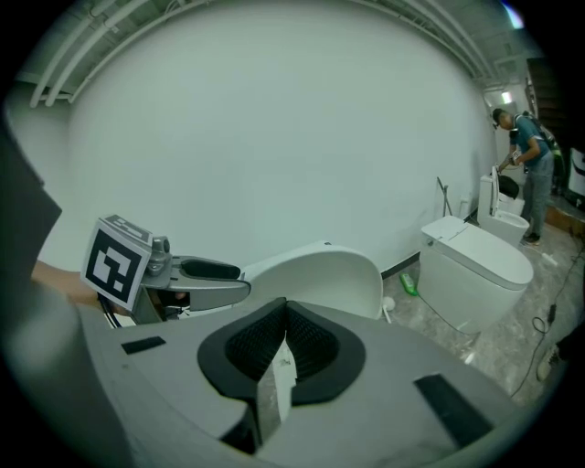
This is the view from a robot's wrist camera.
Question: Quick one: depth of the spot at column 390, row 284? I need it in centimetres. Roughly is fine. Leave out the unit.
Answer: 91

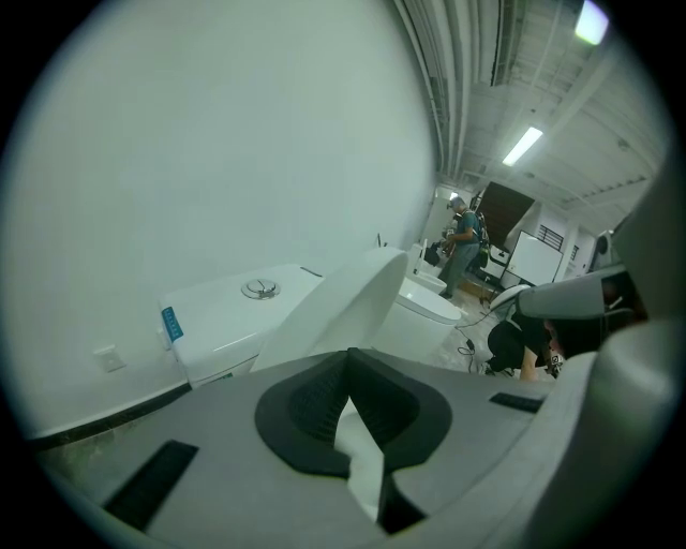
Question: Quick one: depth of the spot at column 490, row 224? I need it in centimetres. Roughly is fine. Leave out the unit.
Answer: 350

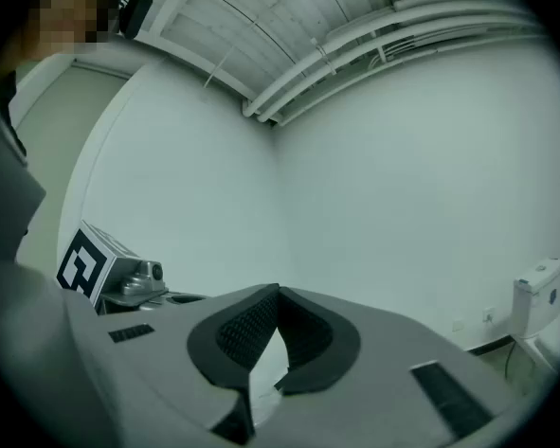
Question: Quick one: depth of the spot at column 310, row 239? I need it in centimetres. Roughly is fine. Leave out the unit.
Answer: 121

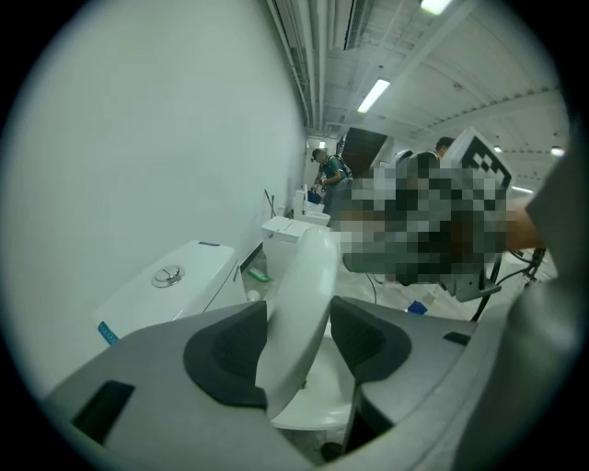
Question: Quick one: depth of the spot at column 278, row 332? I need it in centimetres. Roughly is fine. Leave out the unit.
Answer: 9

